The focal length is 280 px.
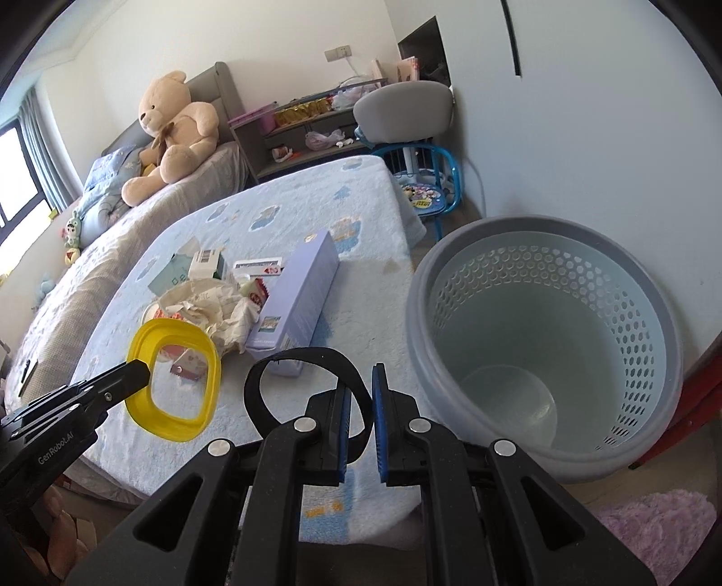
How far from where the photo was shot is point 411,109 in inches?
30.28

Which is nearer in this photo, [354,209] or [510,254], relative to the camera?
[510,254]

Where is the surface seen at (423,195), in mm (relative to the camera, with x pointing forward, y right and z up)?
(934, 221, 385)

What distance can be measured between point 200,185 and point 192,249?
1.121 m

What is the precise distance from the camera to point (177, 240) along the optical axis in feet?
1.857

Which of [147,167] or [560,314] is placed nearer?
[560,314]

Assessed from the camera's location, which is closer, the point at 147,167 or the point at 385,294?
the point at 385,294

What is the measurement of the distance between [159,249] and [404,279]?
25.89 inches

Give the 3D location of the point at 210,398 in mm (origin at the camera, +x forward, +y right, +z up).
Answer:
(130, -84, -53)

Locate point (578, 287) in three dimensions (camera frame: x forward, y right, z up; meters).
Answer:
(0.260, 0.263, 0.018)

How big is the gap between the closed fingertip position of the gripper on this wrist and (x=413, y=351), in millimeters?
66

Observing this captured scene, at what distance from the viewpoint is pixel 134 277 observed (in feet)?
1.677

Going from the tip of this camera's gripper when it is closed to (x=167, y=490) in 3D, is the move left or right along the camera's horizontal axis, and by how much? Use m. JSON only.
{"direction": "left", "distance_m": 0.050}

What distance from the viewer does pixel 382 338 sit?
0.231 meters

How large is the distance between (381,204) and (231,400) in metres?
0.324

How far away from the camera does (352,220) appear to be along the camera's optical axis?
0.380 m

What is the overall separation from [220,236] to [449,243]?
43.5 cm

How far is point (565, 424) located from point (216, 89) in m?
2.258

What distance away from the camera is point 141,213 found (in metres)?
0.801

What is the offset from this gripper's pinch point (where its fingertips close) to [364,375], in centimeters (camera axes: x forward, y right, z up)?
(8.1, 0.1, -2.1)

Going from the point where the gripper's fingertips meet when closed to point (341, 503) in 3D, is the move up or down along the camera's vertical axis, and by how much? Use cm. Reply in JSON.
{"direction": "down", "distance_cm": 9.4}

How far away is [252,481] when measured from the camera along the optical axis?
6.4cm

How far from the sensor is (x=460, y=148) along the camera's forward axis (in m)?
0.899

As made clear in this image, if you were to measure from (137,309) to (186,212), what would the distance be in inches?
30.34

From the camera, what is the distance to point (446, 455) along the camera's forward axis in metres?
0.064

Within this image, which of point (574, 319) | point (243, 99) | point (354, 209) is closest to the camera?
point (574, 319)

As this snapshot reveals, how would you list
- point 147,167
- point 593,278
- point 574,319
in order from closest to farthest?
point 593,278 < point 574,319 < point 147,167
